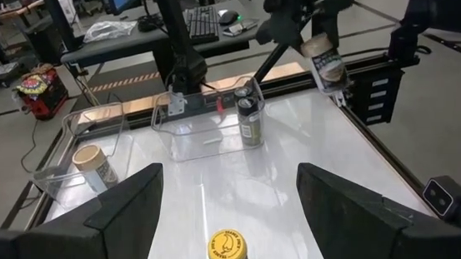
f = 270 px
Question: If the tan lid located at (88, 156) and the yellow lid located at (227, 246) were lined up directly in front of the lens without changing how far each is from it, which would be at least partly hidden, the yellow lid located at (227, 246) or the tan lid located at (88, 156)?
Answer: the tan lid

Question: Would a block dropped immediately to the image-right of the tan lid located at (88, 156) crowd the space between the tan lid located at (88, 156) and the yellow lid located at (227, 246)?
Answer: yes

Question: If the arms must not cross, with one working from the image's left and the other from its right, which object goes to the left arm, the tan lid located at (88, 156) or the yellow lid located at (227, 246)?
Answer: the tan lid

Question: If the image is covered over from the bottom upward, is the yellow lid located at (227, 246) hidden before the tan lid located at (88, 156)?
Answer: yes

